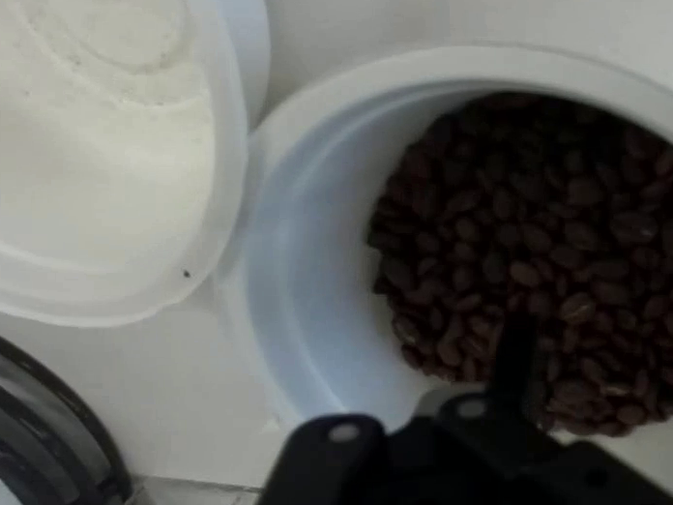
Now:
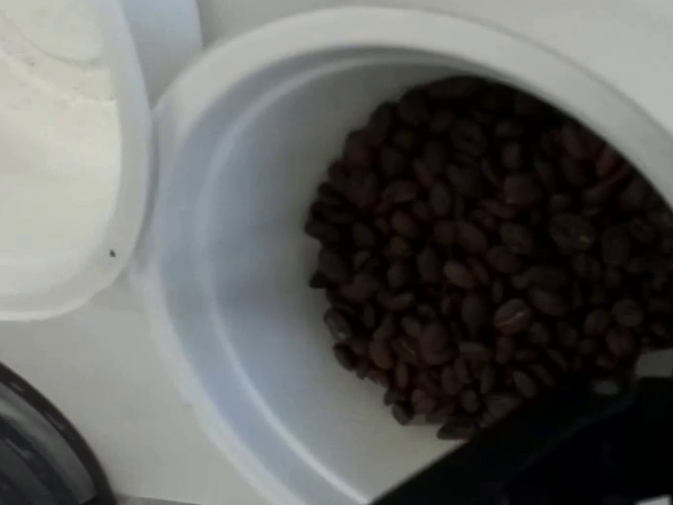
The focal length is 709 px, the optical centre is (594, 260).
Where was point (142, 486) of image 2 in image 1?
[159, 465]
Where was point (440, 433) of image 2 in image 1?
hidden
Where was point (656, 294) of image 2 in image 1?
out of view
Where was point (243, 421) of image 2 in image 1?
[295, 403]
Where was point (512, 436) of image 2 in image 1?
on the gripper
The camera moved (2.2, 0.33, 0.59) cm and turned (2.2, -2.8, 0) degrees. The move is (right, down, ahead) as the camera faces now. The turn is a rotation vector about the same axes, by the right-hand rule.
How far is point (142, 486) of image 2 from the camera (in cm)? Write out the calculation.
Match in image 1: (159, 465)
Lens distortion: small
Corrected for the turn = (159, 465) rotated by (-2.2, 2.8, 0) degrees = (201, 489)
Shift in x = 201 − 142 = 59 px
Pixels from centre = 201 − 594 = -393 px
Depth = (focal length × move right − pixels from centre × move ahead) / shift = (709 × 2.2 − (-393) × 0.59) / 59 = (1559.8 − (-231.87)) / 59 = 1791.67 / 59 = 30.4 cm
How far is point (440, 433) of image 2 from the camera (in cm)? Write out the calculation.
Match in image 1: hidden, so can't triangulate
Depth ≈ 20.5 cm
